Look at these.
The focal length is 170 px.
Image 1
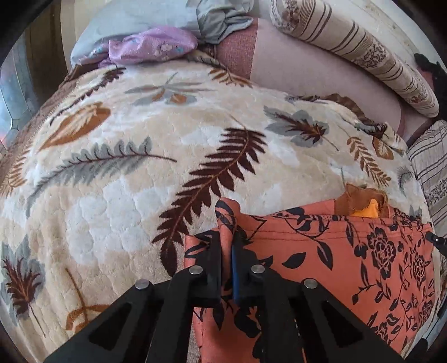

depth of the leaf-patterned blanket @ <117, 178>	16.7 cm
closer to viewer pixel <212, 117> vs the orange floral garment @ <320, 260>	The orange floral garment @ <320, 260>
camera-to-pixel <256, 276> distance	7.2 cm
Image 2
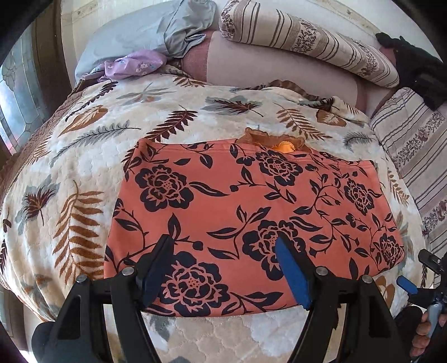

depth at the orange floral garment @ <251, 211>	20.4 cm
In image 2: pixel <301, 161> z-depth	27.4 cm
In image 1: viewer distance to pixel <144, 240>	14.1 cm
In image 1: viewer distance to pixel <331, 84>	34.2 cm
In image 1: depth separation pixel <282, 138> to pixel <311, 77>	9.8 cm
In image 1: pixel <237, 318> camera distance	9.0 cm
